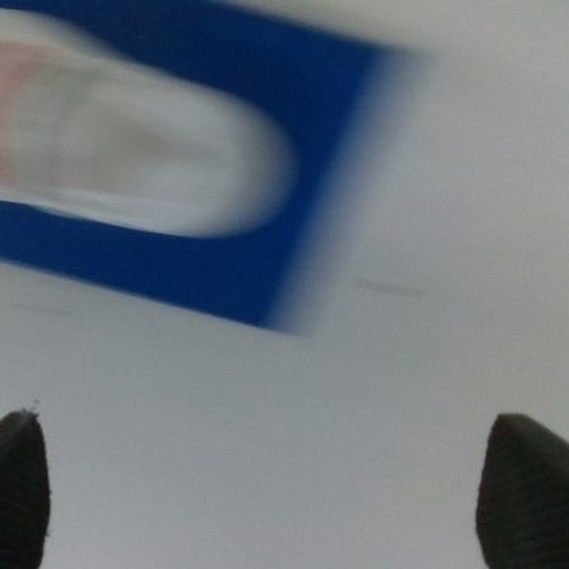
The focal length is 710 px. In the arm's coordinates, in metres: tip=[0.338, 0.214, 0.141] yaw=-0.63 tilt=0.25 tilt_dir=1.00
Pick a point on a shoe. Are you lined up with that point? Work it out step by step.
Shoe: pixel (56, 135)
Where the gripper would land: (244, 339)
Gap right in the picture ~ -0.063 m
Gap up in the picture ~ 0.071 m
Picture right, in the arm's axes = (cos(yaw), sin(yaw)) = (cos(-0.63), sin(-0.63)) = (0.808, -0.589)
Picture up, in the arm's axes = (-sin(yaw), cos(yaw)) = (0.589, 0.808)
Move = gap right * picture right + gap up * picture up = -0.063 * (0.808, -0.589) + 0.071 * (0.589, 0.808) = (-0.009, 0.094) m
New position = tip + move = (0.338, 0.214) + (-0.009, 0.094) = (0.329, 0.308) m
Length of the move = sqrt((-0.009)**2 + 0.094**2) = 0.094 m
Lined up (within 0.02 m)? 0.094 >= 0.02, so no
